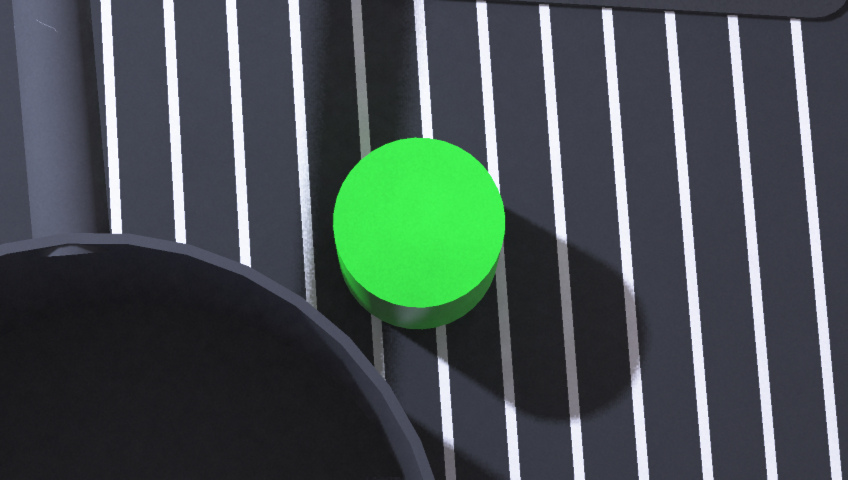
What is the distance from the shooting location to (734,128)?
32.64 inches

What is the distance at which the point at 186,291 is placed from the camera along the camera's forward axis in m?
0.78

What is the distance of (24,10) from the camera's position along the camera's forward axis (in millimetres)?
706

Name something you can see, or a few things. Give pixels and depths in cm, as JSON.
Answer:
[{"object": "cylinder", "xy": [418, 232], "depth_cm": 76.5}]

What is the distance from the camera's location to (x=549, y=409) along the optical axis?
81.5 centimetres

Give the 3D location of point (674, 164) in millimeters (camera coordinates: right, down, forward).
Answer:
(82, -25, 827)

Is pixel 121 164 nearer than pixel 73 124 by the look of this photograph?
No

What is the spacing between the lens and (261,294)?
723 millimetres

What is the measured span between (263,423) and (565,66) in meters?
0.15

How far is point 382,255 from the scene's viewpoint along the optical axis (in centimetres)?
76.4

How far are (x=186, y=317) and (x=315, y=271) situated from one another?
0.145ft

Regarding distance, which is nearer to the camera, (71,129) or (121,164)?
(71,129)

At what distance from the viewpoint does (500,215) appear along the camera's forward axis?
76.6cm

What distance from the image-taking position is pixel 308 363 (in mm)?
813

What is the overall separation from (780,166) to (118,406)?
0.23 m

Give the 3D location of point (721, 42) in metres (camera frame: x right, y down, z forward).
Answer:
(0.098, -0.065, 0.833)

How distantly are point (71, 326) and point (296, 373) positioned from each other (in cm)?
7.4
